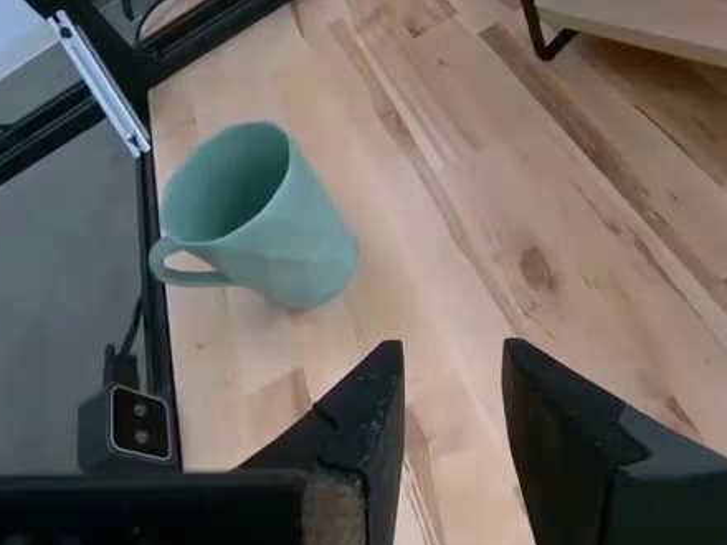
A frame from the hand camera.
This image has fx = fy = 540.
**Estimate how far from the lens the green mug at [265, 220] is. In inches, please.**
It's roughly 11.2 in from the lens.

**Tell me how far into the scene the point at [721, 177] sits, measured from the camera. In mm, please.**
The depth is 284 mm.

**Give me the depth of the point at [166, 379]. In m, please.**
Looks like 0.387 m.

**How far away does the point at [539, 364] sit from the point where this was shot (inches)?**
Roughly 3.6 in from the viewpoint.

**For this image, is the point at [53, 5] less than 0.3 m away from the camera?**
no

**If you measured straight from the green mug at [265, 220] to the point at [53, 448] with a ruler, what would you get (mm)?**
It's about 1798 mm.

